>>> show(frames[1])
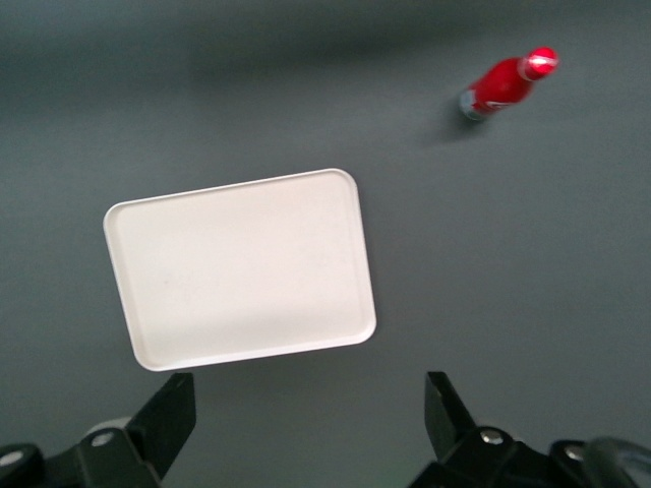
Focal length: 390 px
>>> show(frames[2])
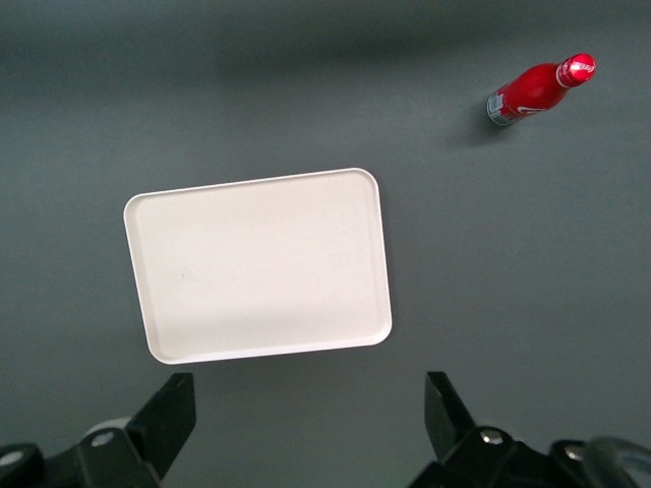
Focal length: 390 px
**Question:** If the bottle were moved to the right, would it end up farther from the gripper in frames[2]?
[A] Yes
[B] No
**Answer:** A

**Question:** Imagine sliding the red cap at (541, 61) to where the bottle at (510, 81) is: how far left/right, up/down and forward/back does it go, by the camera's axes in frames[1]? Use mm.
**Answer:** 11 mm left, 1 mm down, 43 mm forward

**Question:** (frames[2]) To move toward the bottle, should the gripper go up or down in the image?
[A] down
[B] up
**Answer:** B

